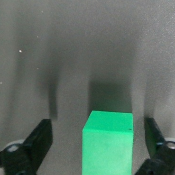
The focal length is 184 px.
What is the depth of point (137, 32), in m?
0.15
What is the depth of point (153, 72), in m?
0.15
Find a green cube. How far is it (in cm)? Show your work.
Pixel: (108, 144)
Edge pixels: (82, 142), (132, 143)
Size in the image = √((132 − 82)² + (143 − 142)²) = 50 px
True size ≈ 3.3 cm
Distance from the camera = focal length × true size / size in the image = 184 × 3.3 / 50 = 12.1 cm
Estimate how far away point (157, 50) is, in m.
0.15
